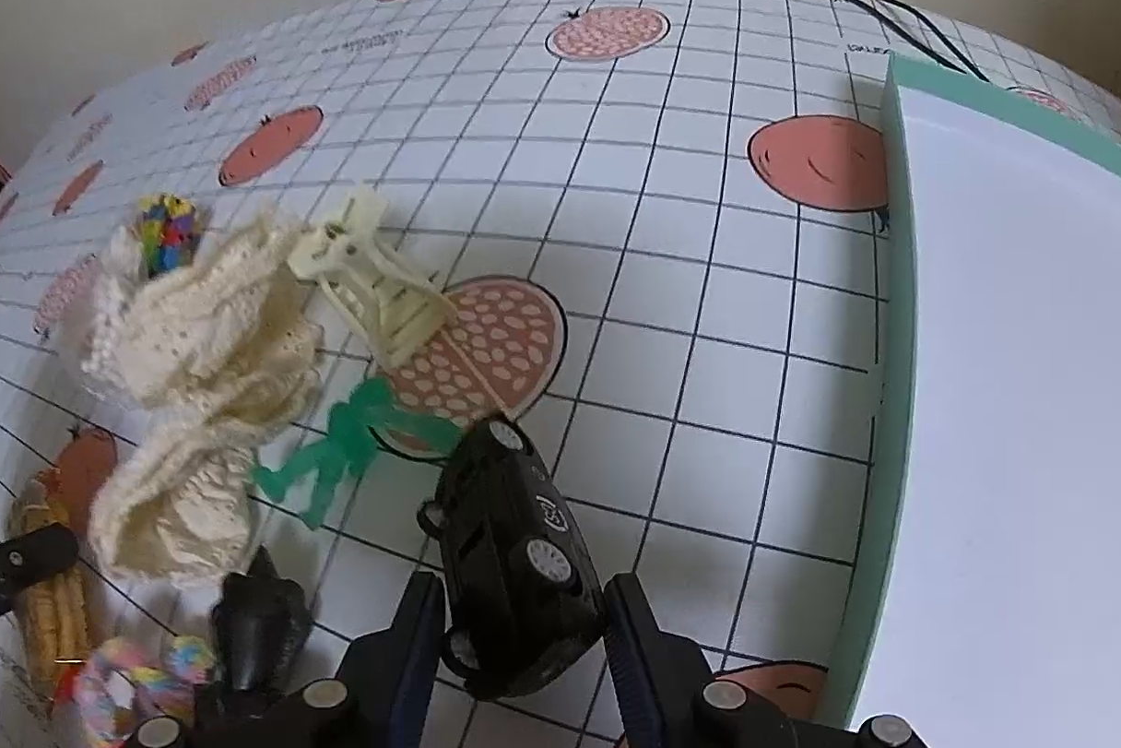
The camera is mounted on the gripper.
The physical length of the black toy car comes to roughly 6.2 cm.
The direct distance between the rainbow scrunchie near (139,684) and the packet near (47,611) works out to 6.5 cm.
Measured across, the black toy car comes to 3.0 cm.
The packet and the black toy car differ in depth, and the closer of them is the black toy car.
